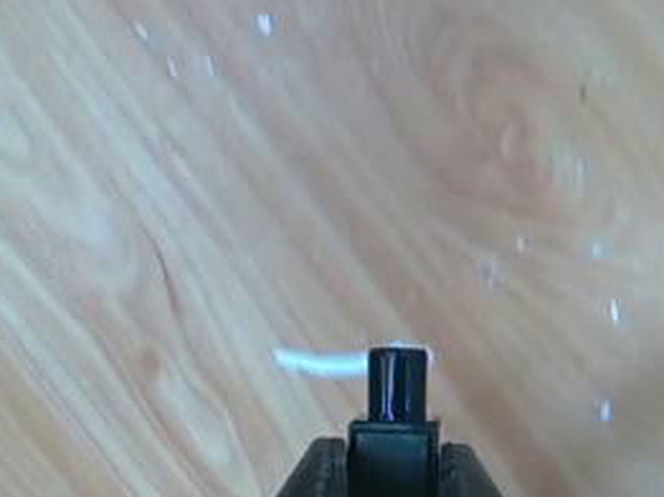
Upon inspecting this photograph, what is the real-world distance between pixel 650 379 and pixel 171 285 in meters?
0.105

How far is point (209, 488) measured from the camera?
0.218 meters

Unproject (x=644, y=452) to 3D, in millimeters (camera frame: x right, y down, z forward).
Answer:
(67, 44, 205)

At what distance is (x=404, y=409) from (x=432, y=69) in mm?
90

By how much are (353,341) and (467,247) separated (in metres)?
0.032

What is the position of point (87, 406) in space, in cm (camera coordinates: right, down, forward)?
(-5.4, 3.6, 22.1)

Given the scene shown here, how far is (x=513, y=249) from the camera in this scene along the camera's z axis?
0.207 meters

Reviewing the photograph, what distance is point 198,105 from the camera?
21.5 cm

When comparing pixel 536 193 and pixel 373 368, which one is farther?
pixel 536 193

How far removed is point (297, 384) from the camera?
0.214m

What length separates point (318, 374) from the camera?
0.701 feet

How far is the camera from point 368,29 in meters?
0.209

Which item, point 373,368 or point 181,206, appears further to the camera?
point 181,206

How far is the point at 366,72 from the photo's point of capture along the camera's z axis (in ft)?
0.687

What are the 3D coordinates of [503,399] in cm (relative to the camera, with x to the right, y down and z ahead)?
(3.7, 3.3, 20.9)

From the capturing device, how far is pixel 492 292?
8.18 inches

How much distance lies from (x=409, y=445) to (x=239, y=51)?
10.6cm

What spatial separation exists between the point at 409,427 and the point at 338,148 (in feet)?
0.281

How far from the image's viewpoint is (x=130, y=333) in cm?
21.9
